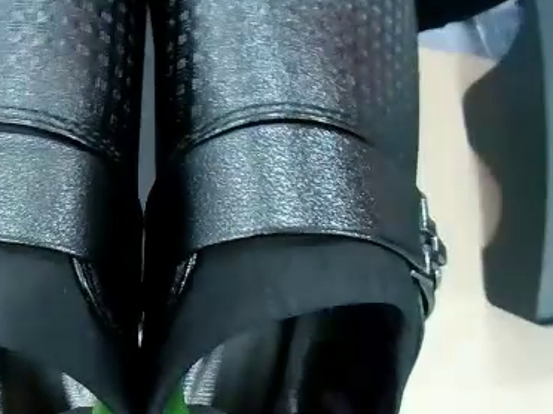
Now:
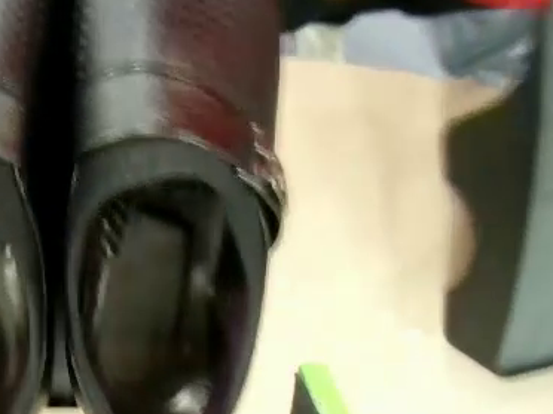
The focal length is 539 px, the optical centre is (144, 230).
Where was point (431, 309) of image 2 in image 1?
[472, 268]
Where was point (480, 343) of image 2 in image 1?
[516, 293]
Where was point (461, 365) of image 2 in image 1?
[501, 321]
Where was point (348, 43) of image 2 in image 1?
hidden
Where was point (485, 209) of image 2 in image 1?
[507, 162]
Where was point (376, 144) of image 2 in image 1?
hidden
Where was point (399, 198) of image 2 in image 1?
[426, 161]
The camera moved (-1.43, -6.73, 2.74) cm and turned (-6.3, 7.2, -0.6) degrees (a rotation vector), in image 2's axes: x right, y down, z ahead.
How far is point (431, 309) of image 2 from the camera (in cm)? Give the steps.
In image 1: (472, 268)
Lens distortion: too large to triangulate
Depth: about 35.3 cm
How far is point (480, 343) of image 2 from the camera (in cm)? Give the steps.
In image 1: (516, 293)
Lens distortion: too large to triangulate
Depth: about 31.3 cm
